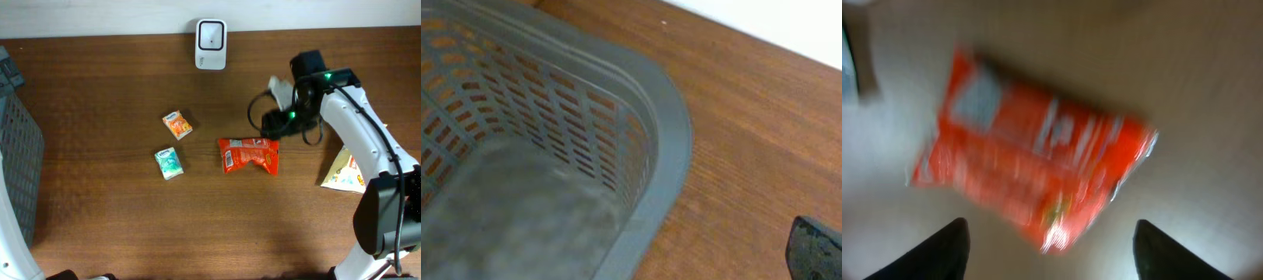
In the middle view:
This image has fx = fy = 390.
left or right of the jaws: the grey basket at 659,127 right
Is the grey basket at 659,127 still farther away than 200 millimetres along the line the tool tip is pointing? no
